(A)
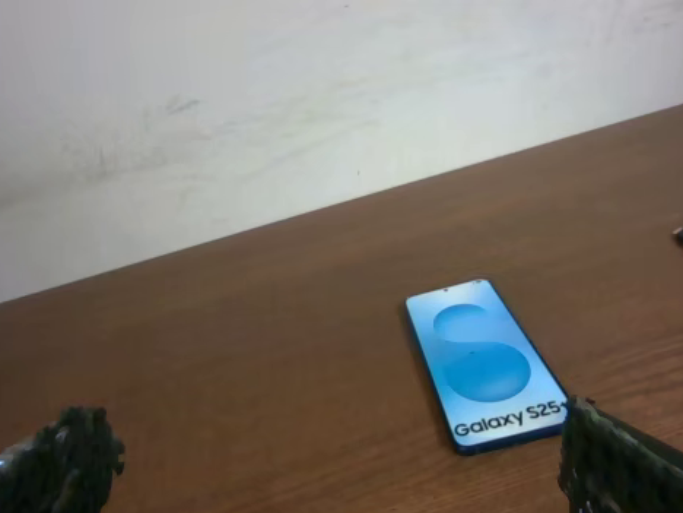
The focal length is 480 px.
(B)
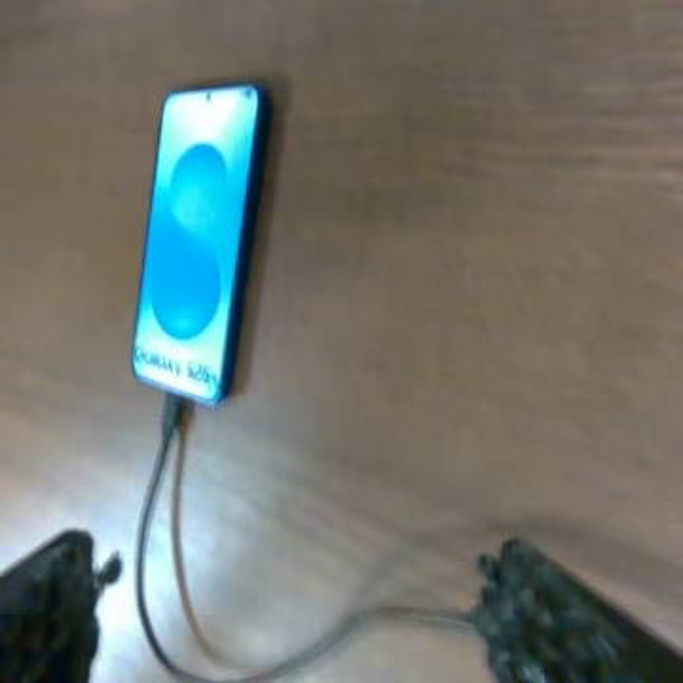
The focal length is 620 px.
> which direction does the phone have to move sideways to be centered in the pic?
right
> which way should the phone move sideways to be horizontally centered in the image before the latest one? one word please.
left
